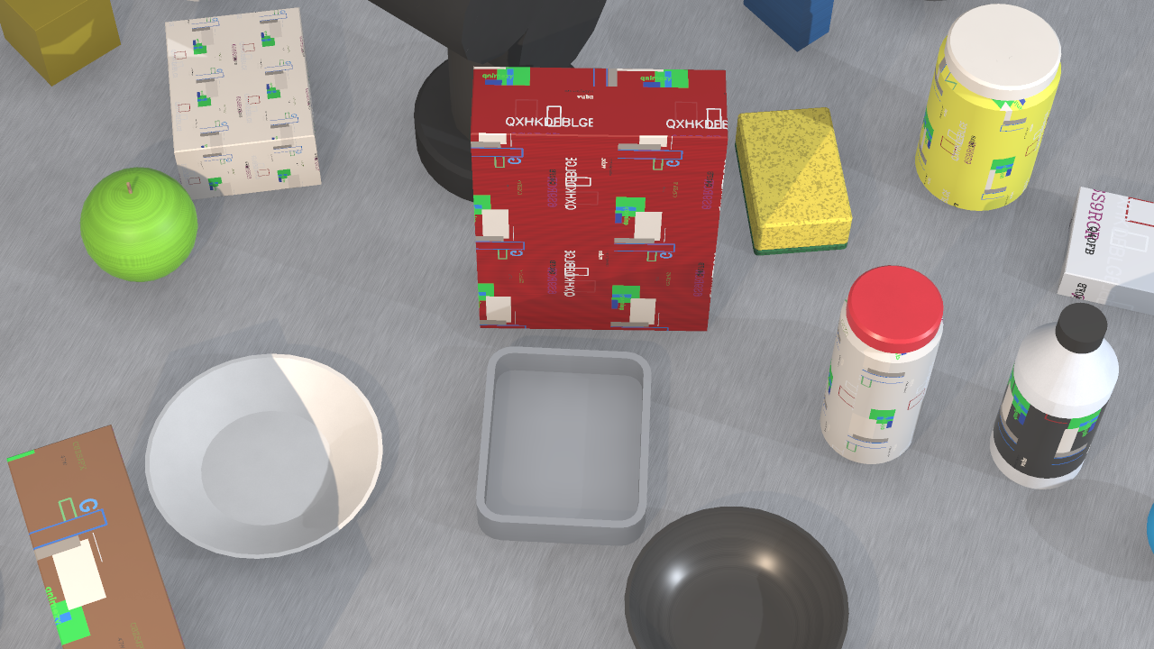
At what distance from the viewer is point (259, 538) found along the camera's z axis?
142.3 cm

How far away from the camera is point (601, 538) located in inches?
56.22

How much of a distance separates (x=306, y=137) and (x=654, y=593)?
0.421 metres

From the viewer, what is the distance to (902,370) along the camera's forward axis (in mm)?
1367

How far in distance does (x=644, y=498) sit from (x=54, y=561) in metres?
0.404

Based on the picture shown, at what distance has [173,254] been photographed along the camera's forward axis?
151.1 centimetres

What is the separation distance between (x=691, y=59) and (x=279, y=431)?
0.447 meters

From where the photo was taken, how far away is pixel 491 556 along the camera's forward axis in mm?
1430

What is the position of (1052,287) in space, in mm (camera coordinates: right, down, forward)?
(342, -27, 1555)

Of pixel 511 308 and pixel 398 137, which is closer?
pixel 511 308

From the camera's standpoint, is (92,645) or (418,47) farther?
(418,47)

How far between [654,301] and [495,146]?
20.1cm

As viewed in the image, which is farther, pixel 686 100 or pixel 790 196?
pixel 790 196

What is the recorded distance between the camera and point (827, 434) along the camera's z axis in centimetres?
146.9

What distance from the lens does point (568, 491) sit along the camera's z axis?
4.772 ft

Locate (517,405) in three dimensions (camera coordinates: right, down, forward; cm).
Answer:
(-4.1, 5.6, 149.2)

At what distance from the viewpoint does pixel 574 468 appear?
1.465 meters
